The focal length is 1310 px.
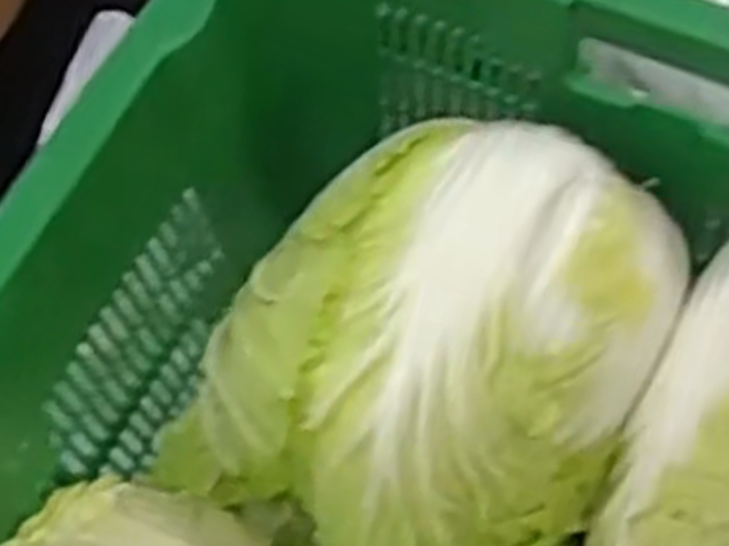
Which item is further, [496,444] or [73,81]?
[73,81]

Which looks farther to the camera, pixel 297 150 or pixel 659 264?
pixel 297 150

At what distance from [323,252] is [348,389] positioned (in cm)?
6.9

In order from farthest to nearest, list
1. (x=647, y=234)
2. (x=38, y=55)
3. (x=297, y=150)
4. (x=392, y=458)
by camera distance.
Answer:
(x=38, y=55)
(x=297, y=150)
(x=647, y=234)
(x=392, y=458)

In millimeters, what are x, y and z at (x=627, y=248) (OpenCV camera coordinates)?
(127, -12, 630)

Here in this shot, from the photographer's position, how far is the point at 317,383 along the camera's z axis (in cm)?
60.1

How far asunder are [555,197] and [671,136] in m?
0.09

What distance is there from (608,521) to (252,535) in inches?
7.41

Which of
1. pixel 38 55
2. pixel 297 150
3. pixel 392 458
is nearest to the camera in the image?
pixel 392 458

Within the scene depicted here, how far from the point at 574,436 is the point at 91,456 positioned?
404 millimetres

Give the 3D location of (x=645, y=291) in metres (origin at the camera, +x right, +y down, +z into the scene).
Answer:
(0.136, 0.009, 0.633)

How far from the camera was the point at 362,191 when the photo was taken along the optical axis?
2.089 ft

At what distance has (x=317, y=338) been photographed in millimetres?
610

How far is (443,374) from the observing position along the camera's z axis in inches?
22.97

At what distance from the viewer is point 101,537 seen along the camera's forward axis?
662mm

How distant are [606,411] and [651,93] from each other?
16.3cm

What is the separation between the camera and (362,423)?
23.35 inches

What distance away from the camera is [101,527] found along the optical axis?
0.67 metres

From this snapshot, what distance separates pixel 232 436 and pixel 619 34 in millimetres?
270

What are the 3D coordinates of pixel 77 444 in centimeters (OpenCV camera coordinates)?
(-19.0, 11.3, 88.0)

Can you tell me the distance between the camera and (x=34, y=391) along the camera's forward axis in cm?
69.8

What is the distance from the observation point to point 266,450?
627 mm

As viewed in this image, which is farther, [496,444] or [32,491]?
[32,491]
